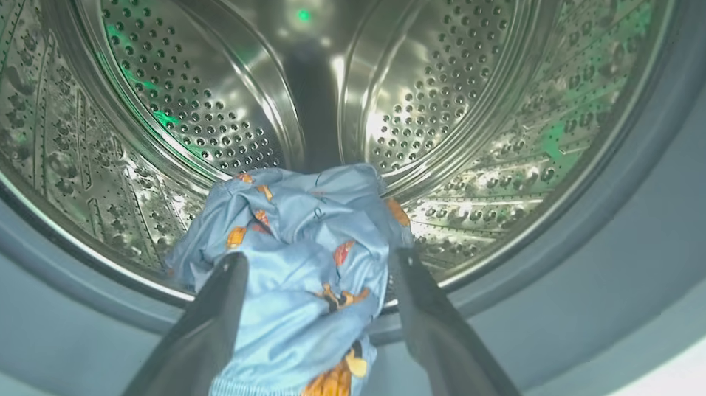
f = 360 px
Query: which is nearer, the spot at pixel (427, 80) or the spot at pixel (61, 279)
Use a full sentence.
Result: Weighing the spot at pixel (427, 80) against the spot at pixel (61, 279) for camera distance, the nearer is the spot at pixel (61, 279).
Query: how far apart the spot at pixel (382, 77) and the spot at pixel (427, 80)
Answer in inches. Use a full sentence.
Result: The real-world distance between the spot at pixel (382, 77) and the spot at pixel (427, 80) is approximately 2.0 inches.
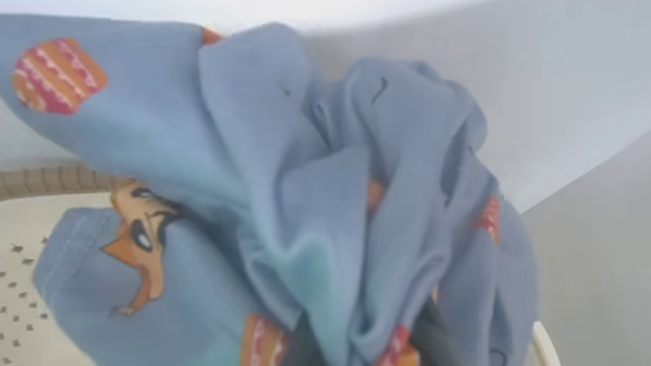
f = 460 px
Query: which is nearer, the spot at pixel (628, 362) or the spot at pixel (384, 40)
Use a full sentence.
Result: Weighing the spot at pixel (628, 362) against the spot at pixel (384, 40) for camera distance, the nearer is the spot at pixel (384, 40).
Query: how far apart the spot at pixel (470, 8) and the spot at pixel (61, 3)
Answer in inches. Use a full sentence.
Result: The real-world distance between the spot at pixel (470, 8) and the spot at pixel (61, 3) is approximately 5.5 inches.
